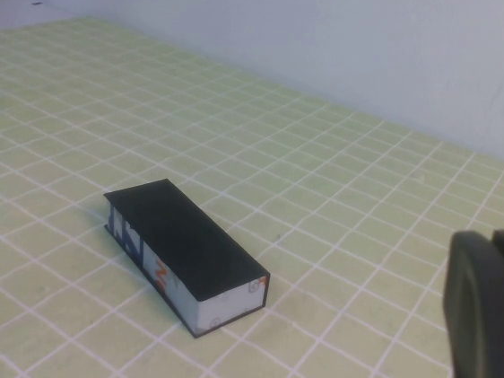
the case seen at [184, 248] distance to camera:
46.1 centimeters.
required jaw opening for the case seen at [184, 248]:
7.4 centimeters.
